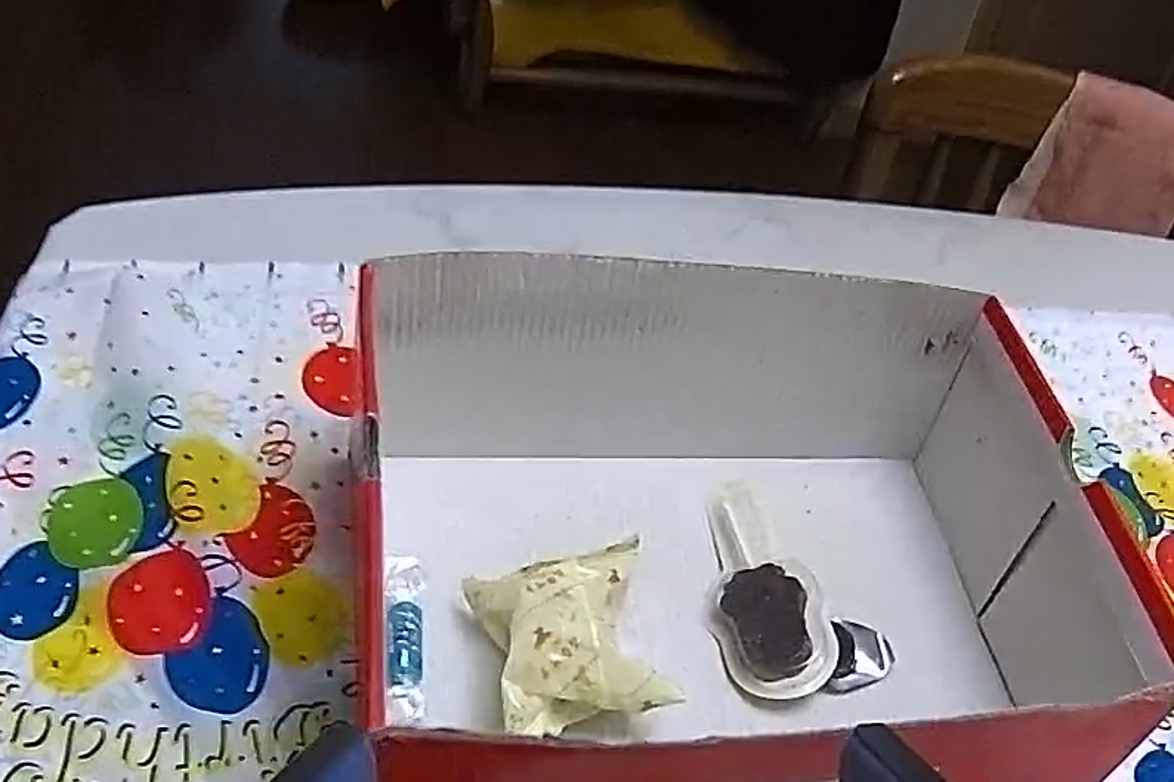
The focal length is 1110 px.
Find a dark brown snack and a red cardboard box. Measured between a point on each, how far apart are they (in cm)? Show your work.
Dark brown snack: at (765, 602), depth ≈ 45.2 cm
Red cardboard box: at (550, 408), depth ≈ 48.6 cm
Gap in the image plane ≈ 12.2 cm
Depth gap = 48.6 − 45.2 = 3.4 cm
Total distance = √(gap in the image plane² + depth gap²) = √(12.2² + 3.4²) = 12.7 cm
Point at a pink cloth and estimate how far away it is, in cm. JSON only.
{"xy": [1118, 161], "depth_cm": 93.6}
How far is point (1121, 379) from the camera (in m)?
0.644
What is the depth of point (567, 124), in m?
2.174
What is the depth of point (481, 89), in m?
2.082
